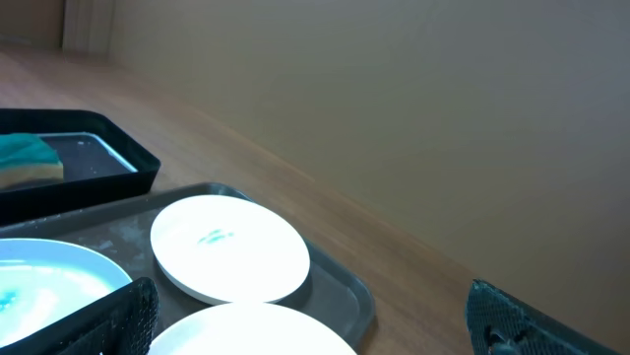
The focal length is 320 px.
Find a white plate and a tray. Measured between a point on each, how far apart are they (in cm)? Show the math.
White plate: pixel (230, 251), depth ≈ 37.8 cm
Tray: pixel (108, 227), depth ≈ 34.5 cm
Gap in the image plane ≈ 13.0 cm
Depth gap = 37.8 - 34.5 = 3.3 cm
Distance = sqrt(gap in the image plane^2 + depth gap^2) = sqrt(13.0^2 + 3.3^2) = 13.4 cm
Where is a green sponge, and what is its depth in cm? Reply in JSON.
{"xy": [31, 164], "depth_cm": 35.2}
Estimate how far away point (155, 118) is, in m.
0.65
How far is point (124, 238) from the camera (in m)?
0.34
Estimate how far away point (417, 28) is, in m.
0.54
